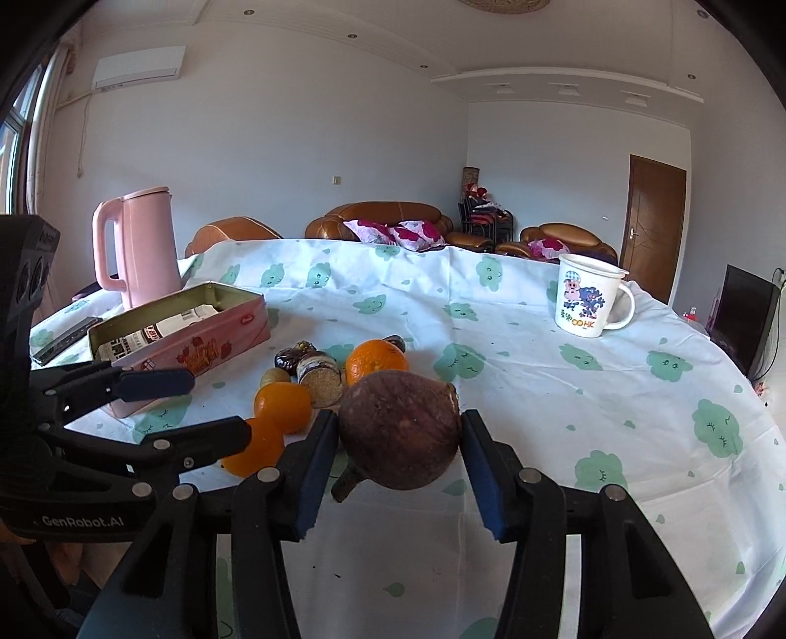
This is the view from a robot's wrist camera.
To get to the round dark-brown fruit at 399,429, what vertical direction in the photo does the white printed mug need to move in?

down

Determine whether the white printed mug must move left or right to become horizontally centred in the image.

left

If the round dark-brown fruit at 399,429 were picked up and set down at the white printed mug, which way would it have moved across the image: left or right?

right

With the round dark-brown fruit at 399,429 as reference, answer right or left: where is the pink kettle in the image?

left

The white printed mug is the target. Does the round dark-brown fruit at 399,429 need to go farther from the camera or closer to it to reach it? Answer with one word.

farther

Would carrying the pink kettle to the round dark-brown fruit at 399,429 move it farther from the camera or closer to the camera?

closer

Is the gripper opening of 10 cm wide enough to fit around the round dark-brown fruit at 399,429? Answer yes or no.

yes

